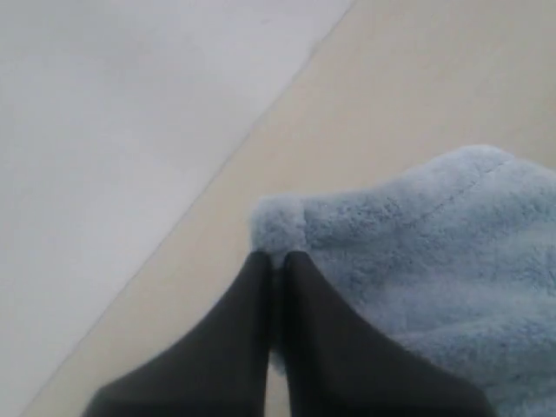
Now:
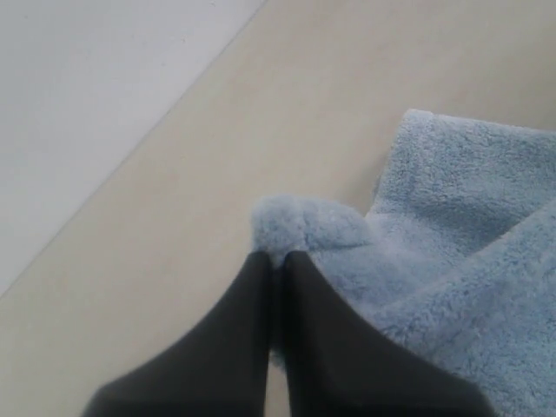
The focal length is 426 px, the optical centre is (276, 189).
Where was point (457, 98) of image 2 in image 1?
hidden
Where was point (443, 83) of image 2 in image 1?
hidden
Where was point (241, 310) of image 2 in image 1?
on the gripper
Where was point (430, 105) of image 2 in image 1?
hidden
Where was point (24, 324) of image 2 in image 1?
out of view
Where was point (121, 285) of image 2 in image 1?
out of view
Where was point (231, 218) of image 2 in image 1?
out of view
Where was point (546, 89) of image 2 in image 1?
hidden
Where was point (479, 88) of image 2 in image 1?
hidden
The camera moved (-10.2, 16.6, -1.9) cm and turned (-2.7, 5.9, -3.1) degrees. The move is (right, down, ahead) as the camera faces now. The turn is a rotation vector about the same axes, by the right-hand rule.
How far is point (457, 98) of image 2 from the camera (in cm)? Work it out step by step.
In image 1: hidden, so can't triangulate
Estimated depth ≈ 31.2 cm
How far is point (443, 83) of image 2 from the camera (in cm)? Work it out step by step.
In image 1: hidden, so can't triangulate
Estimated depth ≈ 32.5 cm
